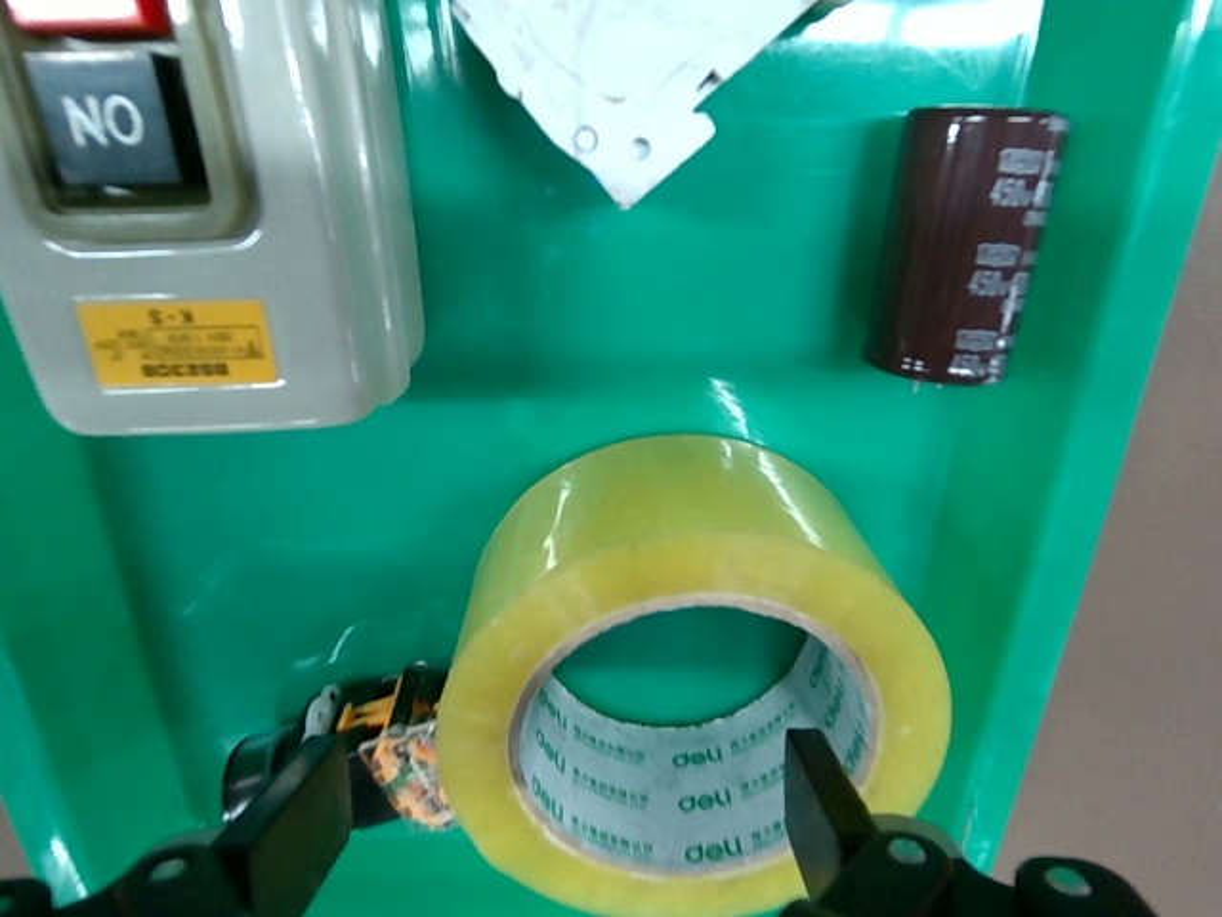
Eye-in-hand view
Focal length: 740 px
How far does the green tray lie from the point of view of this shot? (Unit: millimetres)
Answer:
197 millimeters
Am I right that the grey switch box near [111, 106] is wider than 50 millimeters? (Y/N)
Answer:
N
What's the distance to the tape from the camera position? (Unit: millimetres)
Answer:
190 millimeters
